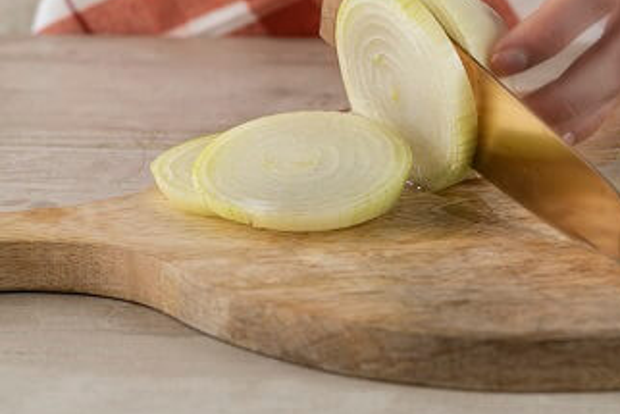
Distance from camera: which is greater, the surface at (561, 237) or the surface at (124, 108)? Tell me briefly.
The surface at (124, 108) is farther.
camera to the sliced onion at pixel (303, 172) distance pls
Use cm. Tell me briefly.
Around 95.0 centimeters.
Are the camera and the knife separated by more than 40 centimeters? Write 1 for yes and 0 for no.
1
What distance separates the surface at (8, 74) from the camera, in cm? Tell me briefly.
Depth: 117.5 centimeters.
